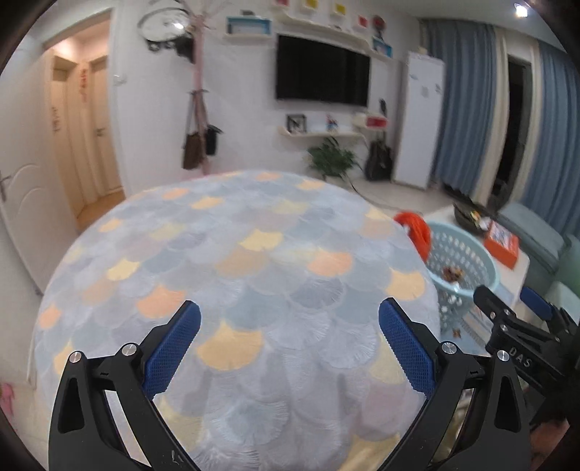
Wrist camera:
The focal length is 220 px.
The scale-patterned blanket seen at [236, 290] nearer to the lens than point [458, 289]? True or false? True.
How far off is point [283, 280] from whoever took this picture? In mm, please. 226
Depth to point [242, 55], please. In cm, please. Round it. 125
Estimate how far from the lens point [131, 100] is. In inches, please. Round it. 42
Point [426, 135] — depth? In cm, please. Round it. 198
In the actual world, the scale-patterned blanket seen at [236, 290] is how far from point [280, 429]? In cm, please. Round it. 14
